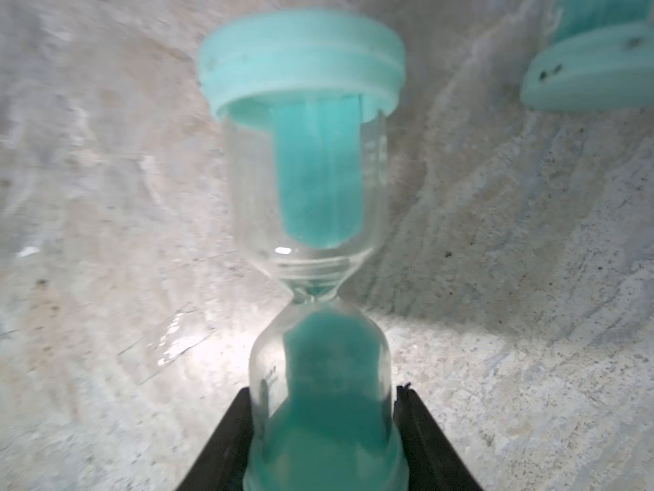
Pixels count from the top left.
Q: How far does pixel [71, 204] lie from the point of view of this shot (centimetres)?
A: 14.6 cm
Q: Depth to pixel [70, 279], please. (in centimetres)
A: 15.3 cm
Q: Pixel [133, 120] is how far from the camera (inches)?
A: 5.3 in
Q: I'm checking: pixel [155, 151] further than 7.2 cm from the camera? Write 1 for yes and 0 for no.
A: 1
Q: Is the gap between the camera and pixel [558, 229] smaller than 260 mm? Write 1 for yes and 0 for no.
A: 1
